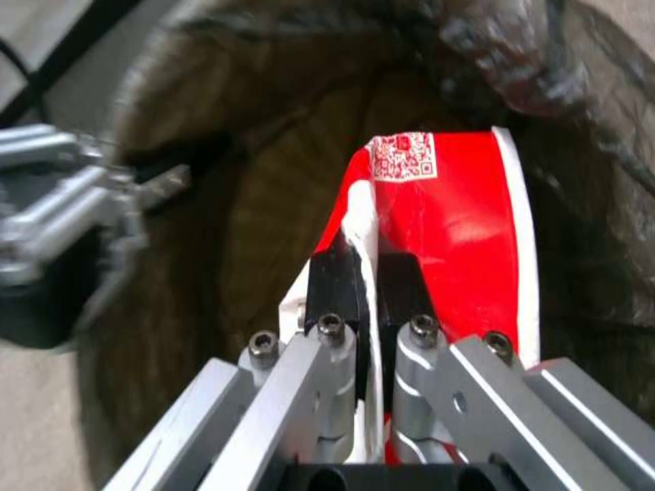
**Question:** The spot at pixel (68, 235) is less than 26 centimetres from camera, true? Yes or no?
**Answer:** yes

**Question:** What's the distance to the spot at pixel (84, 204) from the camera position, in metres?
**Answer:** roughly 0.173 metres

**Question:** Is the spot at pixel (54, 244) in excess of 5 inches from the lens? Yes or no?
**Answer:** yes

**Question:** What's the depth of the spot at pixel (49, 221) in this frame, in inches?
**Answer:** roughly 6.4 inches

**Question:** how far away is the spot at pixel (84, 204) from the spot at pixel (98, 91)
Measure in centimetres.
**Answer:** roughly 71.6 centimetres

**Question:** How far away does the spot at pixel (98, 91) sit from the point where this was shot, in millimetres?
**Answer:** roughly 727 millimetres

